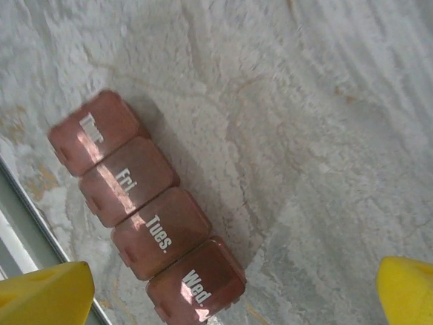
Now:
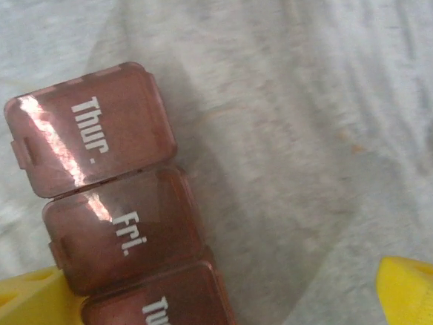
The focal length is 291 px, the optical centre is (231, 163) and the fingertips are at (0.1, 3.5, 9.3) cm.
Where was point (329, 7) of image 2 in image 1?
[320, 9]
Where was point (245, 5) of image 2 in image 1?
[265, 15]
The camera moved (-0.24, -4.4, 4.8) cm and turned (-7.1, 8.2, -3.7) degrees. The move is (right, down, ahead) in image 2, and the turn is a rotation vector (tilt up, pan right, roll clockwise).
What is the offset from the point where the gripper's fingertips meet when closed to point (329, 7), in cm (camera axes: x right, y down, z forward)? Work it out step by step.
Same point in image 1: (320, 9)
Lens distortion: small
With the camera's turn undone = (320, 9) rotated by (7.1, -8.2, 3.7) degrees = (292, -29)
Parallax in x = 292 - 329 = -37 px
Pixels from centre = 292 - 231 = 61 px
Depth = (focal length * move right - pixels from centre * move ahead) / parallax = (291 * (-0.24) - 61 * 4.8) / (-37) = (-69.84 - 292.8) / (-37) = -362.64 / (-37) = 9.8 cm
Right of the camera = (x - centre x) * depth / focal length = (329 - 231) * 9.8 / 291 = 3.3 cm
Down from the camera = (y - centre y) * depth / focal length = (7 - 163) * 9.8 / 291 = -5.3 cm
Offset = (right, down, depth) - fingertips = (3.3, -5.3, 9.8) - (0.1, 3.5, 9.3) = (3.2, -8.8, 0.5) cm
If I closed now, would that point be between the fingertips? no
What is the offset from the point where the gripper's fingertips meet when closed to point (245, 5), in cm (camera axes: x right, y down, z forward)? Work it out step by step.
Same point in image 1: (265, 15)
Lens distortion: small
With the camera's turn undone = (265, 15) rotated by (7.1, -8.2, 3.7) degrees = (235, -31)
Parallax in y = -31 - 5 = -36 px
Pixels from centre = -31 - 163 = -194 px
Depth = (focal length * move down - pixels from centre * move ahead) / parallax = (291 * (-4.4) - (-194) * 4.8) / (-36) = (-1280.4 - (-931.2)) / (-36) = -349.2 / (-36) = 9.7 cm
Right of the camera = (x - centre x) * depth / focal length = (245 - 231) * 9.7 / 291 = 0.5 cm
Down from the camera = (y - centre y) * depth / focal length = (5 - 163) * 9.7 / 291 = -5.3 cm
Offset = (right, down, depth) - fingertips = (0.5, -5.3, 9.7) - (0.1, 3.5, 9.3) = (0.4, -8.8, 0.4) cm
If I closed now, would that point be between the fingertips? no
